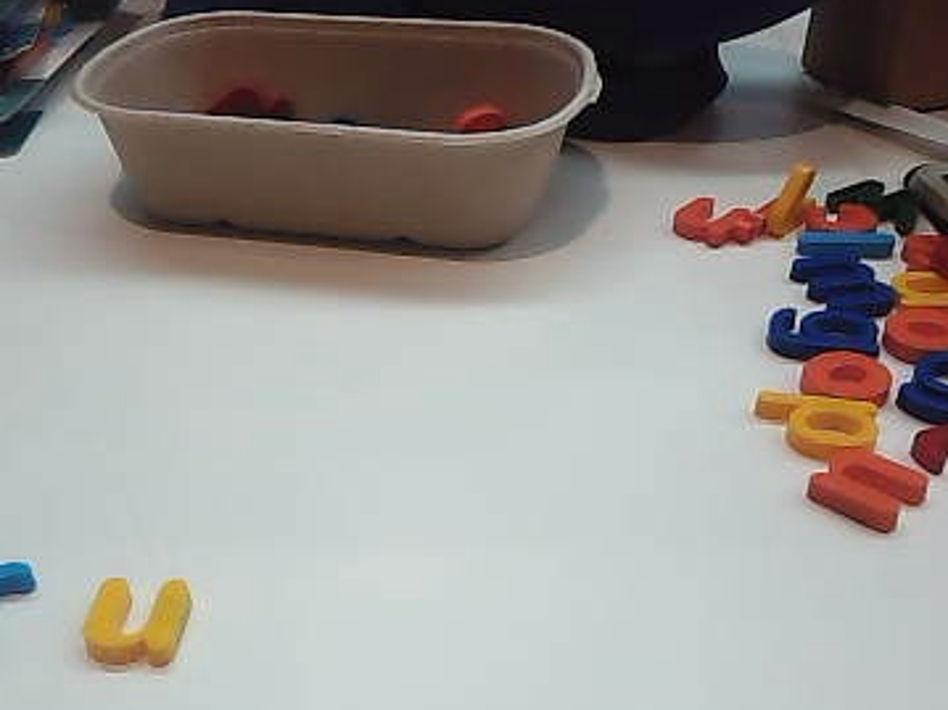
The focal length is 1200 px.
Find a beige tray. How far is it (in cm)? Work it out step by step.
Location: (389, 175)
Opposite edges: (102, 117), (561, 139)
Size in pixels = √((561 − 102)² + (139 − 117)²) = 460 px
Physical size ≈ 15.9 cm
Depth = focal length × physical size / size in pixels = 1200 × 15.9 / 460 = 41.5 cm
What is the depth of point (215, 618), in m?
0.290
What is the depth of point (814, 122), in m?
0.512
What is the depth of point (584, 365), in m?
0.372
